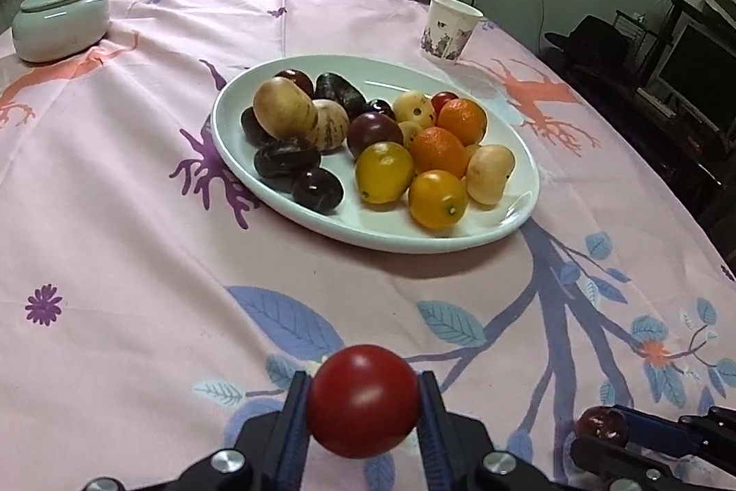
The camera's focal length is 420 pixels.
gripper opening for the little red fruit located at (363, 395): 2.9 cm
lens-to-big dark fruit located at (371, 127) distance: 28.5 cm
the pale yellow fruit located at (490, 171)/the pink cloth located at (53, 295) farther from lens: The pale yellow fruit
